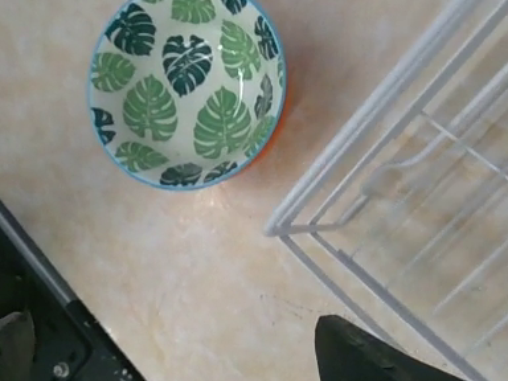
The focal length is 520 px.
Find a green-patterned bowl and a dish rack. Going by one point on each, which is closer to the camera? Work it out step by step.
Green-patterned bowl: pixel (185, 84), depth ~ 34.7 cm
Dish rack: pixel (450, 212), depth ~ 31.4 cm
Depths: 31.4 < 34.7
Closer: dish rack
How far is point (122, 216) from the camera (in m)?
0.438
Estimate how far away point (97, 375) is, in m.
0.458
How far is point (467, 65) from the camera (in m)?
0.304
